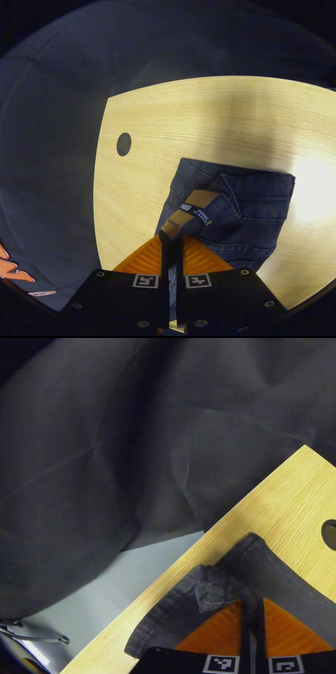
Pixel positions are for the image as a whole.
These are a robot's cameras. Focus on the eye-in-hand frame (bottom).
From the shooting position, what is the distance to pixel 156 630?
17.2 centimetres

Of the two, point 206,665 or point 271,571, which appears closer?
point 206,665

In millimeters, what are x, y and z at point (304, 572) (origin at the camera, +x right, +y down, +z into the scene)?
(166, 98, 197)

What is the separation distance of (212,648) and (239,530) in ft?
0.592

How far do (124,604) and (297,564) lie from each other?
0.956 m

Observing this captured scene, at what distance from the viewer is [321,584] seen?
0.185 metres

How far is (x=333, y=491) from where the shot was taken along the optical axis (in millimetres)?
257

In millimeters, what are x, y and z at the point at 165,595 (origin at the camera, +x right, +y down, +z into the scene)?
(-10, 104, 194)

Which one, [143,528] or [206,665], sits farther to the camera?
[143,528]

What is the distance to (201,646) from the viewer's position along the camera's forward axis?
0.260 feet

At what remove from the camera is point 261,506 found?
0.249 metres

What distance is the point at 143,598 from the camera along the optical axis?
0.654 feet

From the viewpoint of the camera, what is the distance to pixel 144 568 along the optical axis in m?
0.991

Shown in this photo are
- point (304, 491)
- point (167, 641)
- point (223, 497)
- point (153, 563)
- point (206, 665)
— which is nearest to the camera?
point (206, 665)

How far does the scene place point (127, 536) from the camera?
34.71 inches

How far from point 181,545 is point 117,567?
1.238ft

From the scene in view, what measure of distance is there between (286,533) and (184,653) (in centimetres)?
22.2
